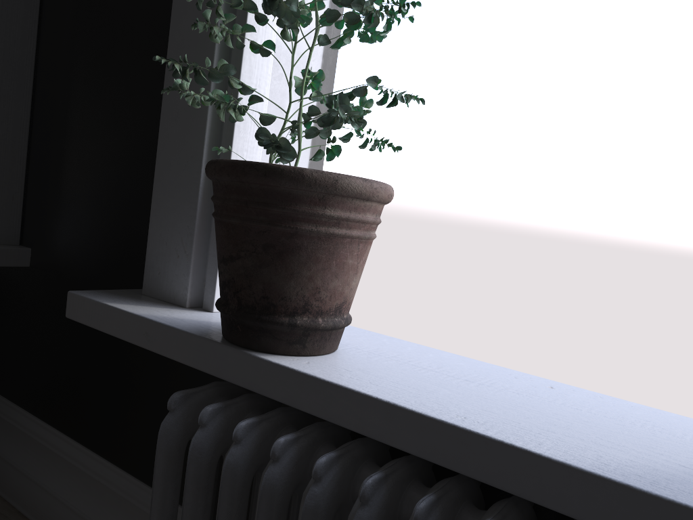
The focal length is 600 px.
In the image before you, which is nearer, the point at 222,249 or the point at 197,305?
the point at 222,249

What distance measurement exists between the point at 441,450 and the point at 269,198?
1.65ft

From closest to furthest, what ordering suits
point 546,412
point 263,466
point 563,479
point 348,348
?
point 563,479, point 546,412, point 263,466, point 348,348

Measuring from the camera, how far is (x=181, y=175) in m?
1.45

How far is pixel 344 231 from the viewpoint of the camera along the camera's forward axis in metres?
1.08

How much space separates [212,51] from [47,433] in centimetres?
145

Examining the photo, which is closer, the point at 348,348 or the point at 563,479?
the point at 563,479

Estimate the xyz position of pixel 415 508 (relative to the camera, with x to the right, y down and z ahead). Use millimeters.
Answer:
(93, 318, 807)

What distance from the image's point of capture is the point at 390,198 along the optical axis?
3.79 ft

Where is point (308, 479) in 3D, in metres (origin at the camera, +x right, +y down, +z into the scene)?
(-0.06, 0.35, 1.00)

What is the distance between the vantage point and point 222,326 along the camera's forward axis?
1.18 metres

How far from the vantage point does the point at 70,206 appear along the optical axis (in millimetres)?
2004

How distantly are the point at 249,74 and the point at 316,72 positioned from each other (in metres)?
0.23

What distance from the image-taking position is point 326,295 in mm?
1109

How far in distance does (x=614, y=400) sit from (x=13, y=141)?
207cm

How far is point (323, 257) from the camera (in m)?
1.08

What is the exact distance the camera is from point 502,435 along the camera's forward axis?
841 millimetres

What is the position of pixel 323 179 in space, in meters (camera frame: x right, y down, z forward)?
(-0.04, -0.16, 1.02)

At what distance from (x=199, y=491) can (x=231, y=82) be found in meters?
0.74

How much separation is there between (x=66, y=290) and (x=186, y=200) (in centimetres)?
83

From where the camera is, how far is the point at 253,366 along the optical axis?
3.58 ft

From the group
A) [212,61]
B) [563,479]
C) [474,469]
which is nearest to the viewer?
[563,479]

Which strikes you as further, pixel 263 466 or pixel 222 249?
pixel 222 249
